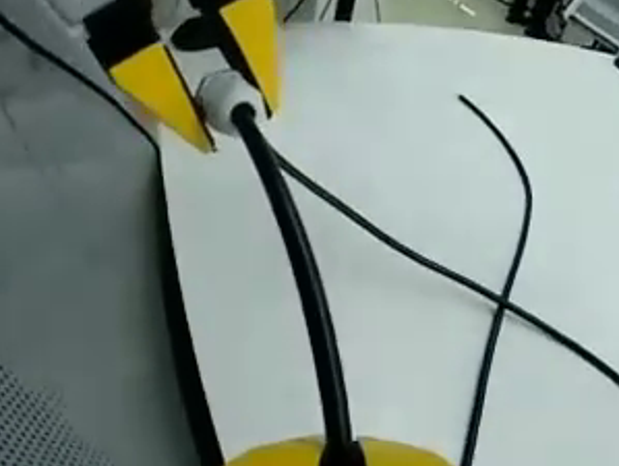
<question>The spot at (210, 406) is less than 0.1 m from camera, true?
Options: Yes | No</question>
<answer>No</answer>
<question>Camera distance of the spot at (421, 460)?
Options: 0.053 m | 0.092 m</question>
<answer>0.092 m</answer>
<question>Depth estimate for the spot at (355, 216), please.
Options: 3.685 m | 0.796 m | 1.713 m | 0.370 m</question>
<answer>0.370 m</answer>
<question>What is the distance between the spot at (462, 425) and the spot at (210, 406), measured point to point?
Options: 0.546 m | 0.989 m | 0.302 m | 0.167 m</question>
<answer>0.167 m</answer>
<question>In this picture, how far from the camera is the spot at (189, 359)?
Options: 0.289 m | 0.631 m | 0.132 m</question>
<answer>0.289 m</answer>
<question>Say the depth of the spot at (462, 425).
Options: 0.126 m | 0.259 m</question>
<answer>0.259 m</answer>
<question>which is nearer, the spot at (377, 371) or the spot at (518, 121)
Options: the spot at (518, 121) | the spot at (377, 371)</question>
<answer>the spot at (377, 371)</answer>
